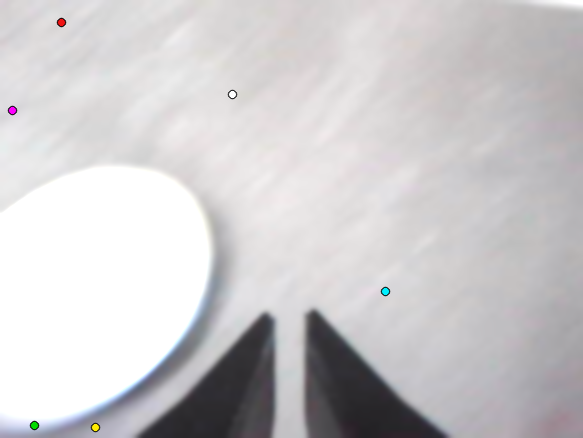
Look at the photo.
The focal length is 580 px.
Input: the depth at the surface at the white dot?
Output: 0.653 metres.
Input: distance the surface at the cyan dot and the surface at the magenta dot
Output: 0.469 metres.
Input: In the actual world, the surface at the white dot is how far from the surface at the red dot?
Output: 0.291 metres.
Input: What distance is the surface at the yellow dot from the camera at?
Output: 0.424 metres.
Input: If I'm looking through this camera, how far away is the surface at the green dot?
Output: 0.427 metres.
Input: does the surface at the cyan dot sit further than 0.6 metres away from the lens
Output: No.
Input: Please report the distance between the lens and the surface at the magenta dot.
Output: 0.657 metres.
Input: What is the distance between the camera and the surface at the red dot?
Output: 0.766 metres.
